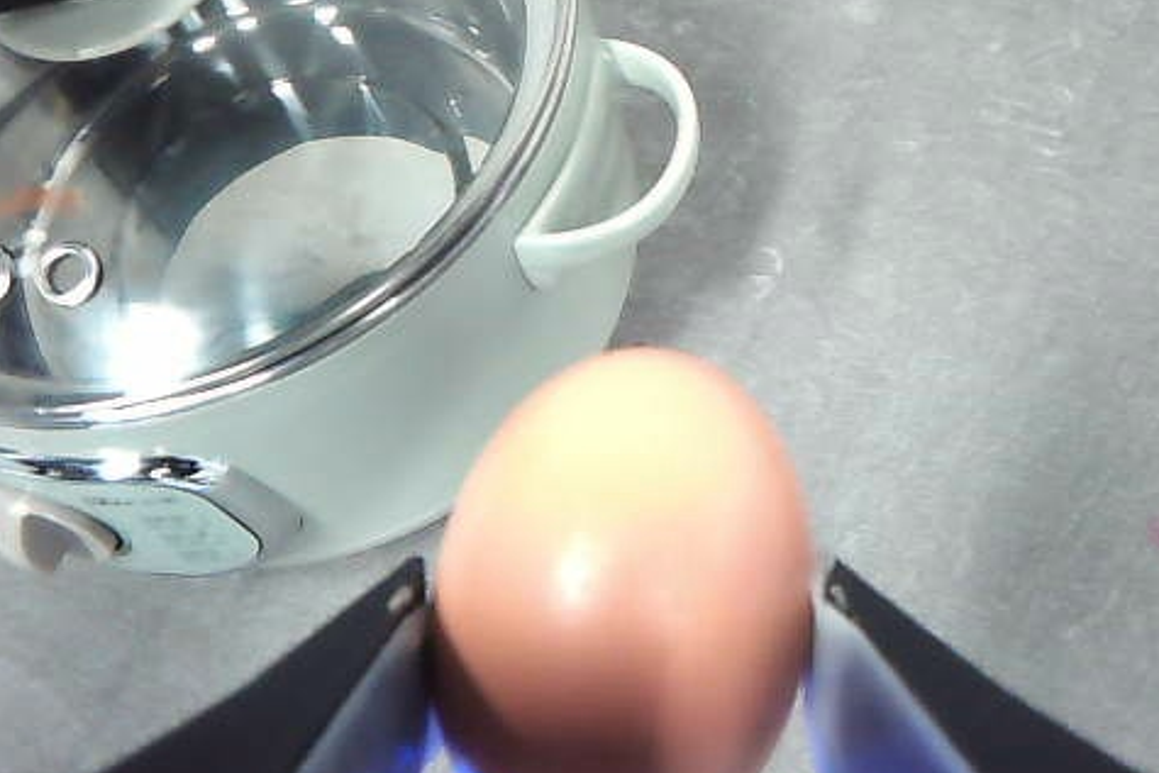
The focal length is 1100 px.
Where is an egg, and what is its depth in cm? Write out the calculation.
Location: (625, 581)
Edges: (435, 608), (808, 608)
Apparent size = 808 - 435 = 373 px
Real size ≈ 3.9 cm
Depth = focal length * real size / apparent size = 1100 * 3.9 / 373 = 11.5 cm
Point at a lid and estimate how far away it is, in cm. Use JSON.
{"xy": [125, 203], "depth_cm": 42.3}
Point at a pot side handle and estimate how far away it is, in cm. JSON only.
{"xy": [652, 71], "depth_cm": 30.9}
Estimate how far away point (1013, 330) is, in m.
0.390
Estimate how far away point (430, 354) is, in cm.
28.9
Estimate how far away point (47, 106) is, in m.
0.402
